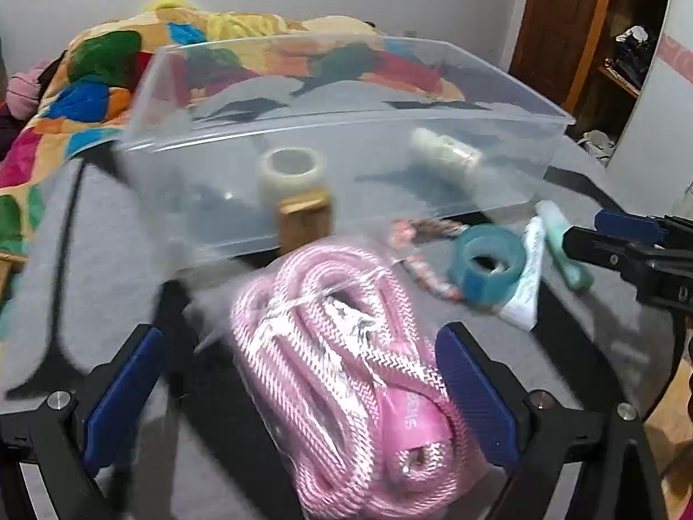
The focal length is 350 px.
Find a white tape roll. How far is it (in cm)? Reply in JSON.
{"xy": [286, 171], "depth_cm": 14.1}
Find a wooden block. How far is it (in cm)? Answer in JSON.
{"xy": [304, 217], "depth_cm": 14.5}
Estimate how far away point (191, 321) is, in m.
0.145
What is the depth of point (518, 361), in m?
0.128
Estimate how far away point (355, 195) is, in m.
0.162
